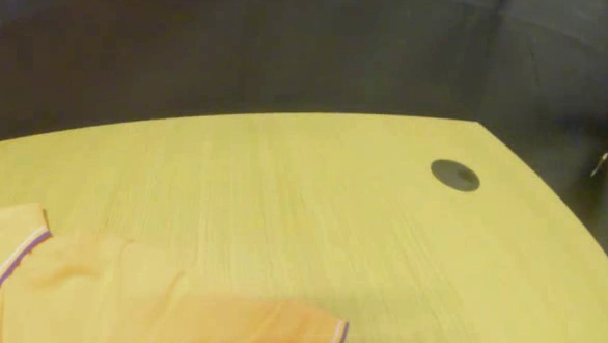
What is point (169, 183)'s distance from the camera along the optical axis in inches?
10.21

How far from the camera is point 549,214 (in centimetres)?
27.5

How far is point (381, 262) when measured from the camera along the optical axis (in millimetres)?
209

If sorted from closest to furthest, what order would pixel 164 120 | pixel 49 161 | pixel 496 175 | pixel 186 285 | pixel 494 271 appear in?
pixel 186 285
pixel 494 271
pixel 49 161
pixel 496 175
pixel 164 120

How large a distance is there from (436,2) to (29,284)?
20.55 inches

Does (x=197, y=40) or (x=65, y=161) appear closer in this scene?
(x=65, y=161)

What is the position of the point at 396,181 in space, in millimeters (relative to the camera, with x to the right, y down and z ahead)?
(84, 8, 290)

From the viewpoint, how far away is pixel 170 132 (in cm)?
33.3

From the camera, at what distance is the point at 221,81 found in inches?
14.41

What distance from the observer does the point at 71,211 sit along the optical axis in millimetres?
220

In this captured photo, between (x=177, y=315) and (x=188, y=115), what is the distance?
286mm

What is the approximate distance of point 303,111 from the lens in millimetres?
410

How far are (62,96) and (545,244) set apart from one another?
0.549 meters

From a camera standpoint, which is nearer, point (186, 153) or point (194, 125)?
point (186, 153)

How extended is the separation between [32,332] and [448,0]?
54.9 centimetres

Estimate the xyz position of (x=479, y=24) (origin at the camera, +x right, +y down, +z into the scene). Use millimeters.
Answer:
(247, -240, 372)

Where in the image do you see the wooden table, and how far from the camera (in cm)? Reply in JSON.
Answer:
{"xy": [327, 190], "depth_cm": 26.9}

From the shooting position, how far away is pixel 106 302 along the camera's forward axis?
0.156 metres
